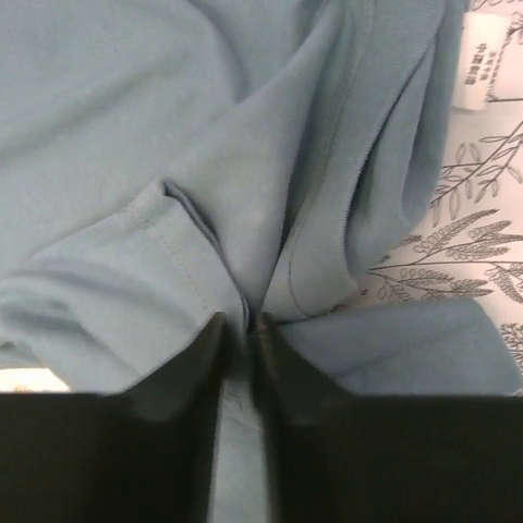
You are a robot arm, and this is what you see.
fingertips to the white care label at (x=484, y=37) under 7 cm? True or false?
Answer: False
